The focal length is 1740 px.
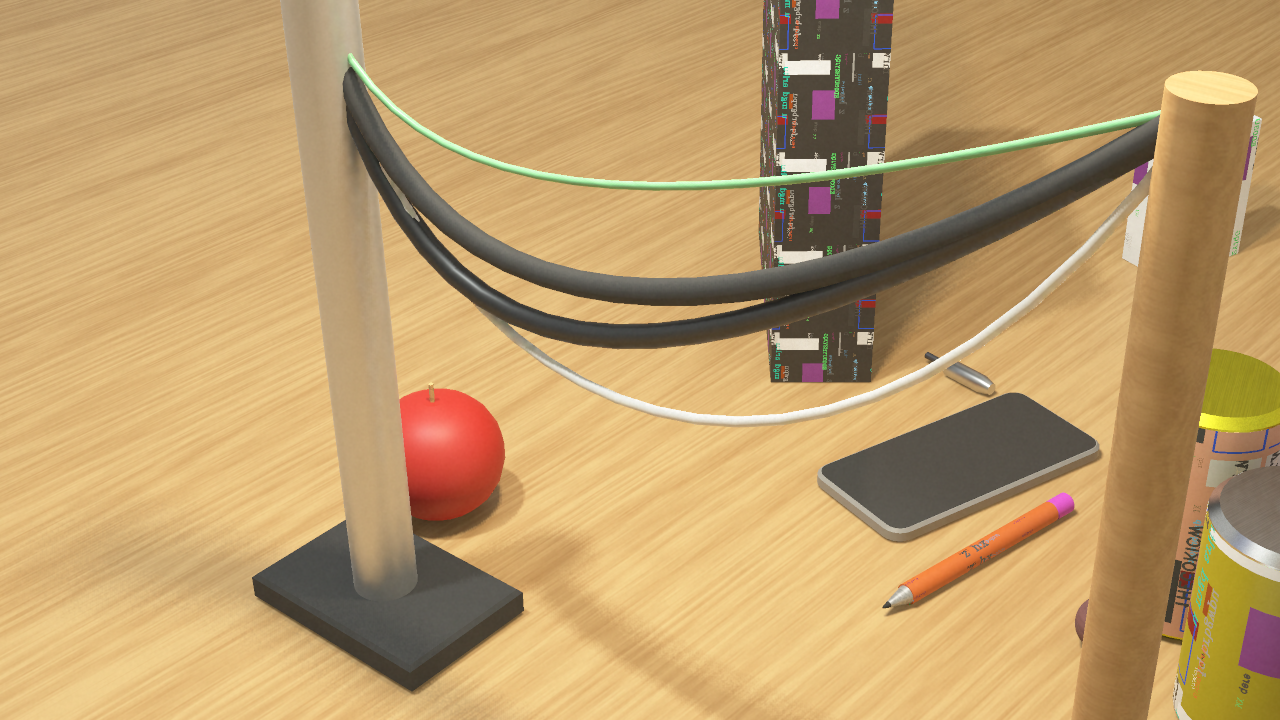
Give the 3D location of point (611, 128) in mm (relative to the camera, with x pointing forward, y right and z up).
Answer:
(1315, -22, 175)

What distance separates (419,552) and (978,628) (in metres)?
0.267

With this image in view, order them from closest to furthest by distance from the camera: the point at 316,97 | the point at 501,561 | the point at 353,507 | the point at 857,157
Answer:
the point at 316,97
the point at 353,507
the point at 501,561
the point at 857,157

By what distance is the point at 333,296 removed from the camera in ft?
2.384

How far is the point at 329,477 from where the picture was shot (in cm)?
92.2

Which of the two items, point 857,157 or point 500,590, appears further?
point 857,157

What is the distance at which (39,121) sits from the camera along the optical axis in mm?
1345

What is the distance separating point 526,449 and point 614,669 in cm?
18.7

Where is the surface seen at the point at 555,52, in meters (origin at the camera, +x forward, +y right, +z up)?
(1.454, -0.071, 0.257)

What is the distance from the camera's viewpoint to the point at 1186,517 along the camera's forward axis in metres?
0.760

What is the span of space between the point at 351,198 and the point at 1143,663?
0.357 meters

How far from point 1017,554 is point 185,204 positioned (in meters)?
0.649

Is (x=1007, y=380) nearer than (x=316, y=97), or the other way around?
(x=316, y=97)

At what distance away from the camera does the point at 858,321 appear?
974 millimetres

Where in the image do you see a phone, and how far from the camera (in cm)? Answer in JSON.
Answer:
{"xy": [956, 465], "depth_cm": 90.8}

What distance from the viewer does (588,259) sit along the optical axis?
1.132 m

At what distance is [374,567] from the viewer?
0.798 meters

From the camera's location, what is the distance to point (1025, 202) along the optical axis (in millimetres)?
496
